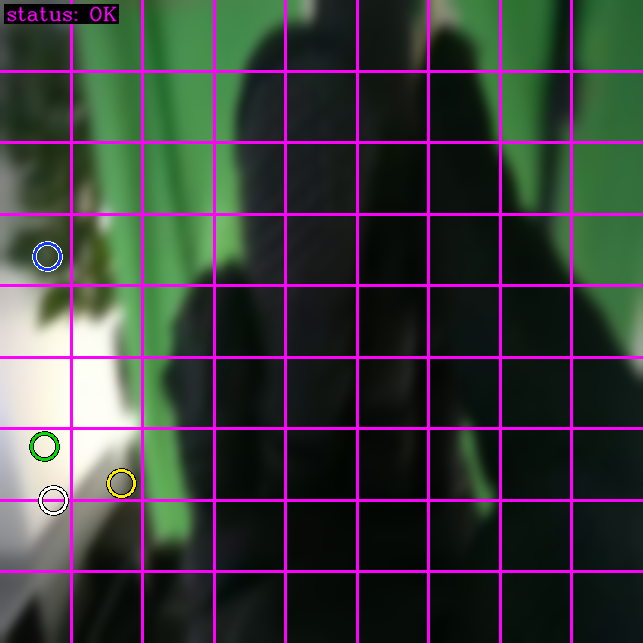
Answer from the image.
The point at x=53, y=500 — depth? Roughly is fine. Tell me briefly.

Estimated at 2.7 m.

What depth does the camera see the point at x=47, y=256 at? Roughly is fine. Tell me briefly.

I'd estimate 2.4 m.

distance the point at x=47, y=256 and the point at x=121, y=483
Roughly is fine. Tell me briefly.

Roughly 1.5 m.

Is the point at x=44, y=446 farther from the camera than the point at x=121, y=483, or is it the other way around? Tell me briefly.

The point at x=121, y=483 is further away.

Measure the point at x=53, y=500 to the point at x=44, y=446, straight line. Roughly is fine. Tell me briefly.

Roughly 0.3 m.

